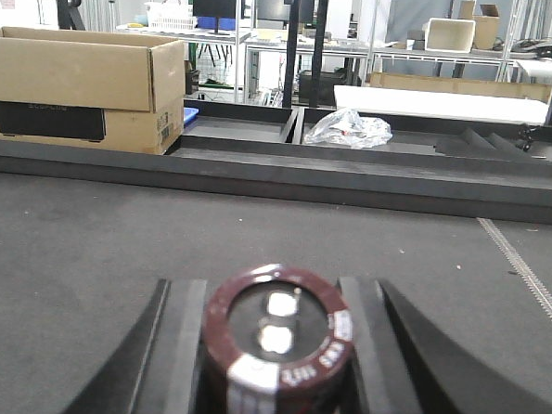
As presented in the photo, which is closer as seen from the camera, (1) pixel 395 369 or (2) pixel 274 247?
(1) pixel 395 369

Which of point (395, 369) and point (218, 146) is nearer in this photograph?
point (395, 369)

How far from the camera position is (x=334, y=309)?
9.4 centimetres

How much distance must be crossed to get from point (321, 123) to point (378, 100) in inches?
25.44

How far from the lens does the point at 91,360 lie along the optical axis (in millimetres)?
552

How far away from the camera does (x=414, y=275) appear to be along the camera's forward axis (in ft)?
2.483

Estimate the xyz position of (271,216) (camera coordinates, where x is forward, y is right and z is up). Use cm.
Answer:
(91.7, -1.0, -2.0)

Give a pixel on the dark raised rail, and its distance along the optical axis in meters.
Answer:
[272,170], 0.963 meters

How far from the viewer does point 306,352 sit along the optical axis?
0.086 meters

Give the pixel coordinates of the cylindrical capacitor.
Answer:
[277,342]

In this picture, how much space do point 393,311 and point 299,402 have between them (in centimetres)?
2.9

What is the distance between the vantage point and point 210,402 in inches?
3.38

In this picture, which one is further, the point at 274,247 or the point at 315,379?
the point at 274,247

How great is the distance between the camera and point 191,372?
8.2 centimetres

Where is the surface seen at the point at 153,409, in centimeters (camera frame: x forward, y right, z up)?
(7.5, -1.9, -3.2)

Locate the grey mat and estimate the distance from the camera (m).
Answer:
[86,258], 0.745 m

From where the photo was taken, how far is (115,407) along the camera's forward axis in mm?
74

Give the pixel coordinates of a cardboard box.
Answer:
(77, 86)

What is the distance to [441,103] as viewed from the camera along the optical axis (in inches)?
88.28

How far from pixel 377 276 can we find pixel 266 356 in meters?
0.688

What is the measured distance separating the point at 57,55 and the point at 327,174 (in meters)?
0.607

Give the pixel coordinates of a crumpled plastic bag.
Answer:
(351,128)
